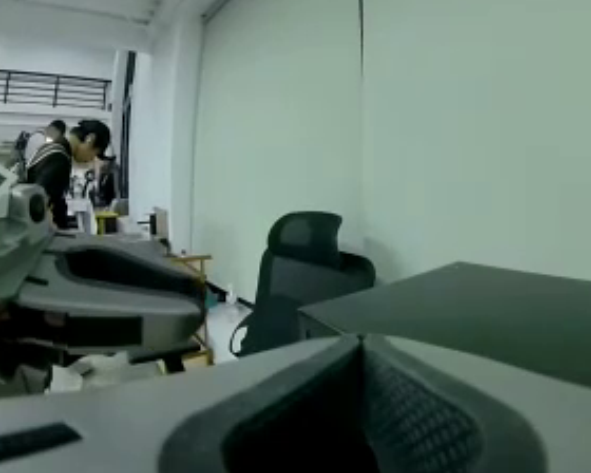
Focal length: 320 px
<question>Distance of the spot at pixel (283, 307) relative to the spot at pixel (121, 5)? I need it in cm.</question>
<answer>344.7 cm</answer>
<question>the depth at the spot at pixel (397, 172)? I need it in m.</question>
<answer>0.995 m</answer>
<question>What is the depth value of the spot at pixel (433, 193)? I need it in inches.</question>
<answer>35.2 in</answer>
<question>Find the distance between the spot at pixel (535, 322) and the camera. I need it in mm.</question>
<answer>274 mm</answer>
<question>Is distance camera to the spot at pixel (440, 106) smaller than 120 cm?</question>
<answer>yes</answer>
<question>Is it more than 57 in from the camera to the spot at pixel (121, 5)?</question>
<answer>yes</answer>
